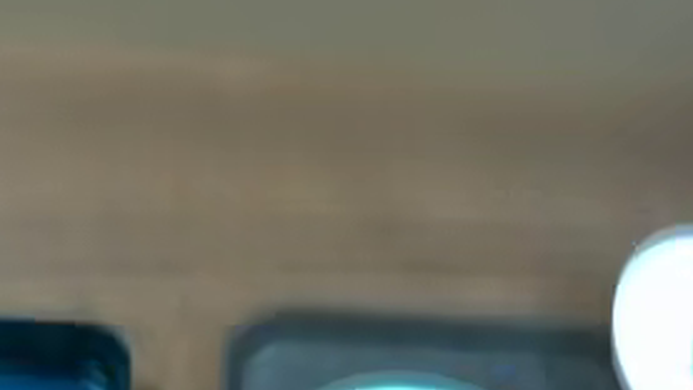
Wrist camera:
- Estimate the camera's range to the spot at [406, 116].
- 63.8 centimetres
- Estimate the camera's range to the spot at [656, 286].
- 50.4 centimetres
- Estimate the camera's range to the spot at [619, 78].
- 73.2 centimetres
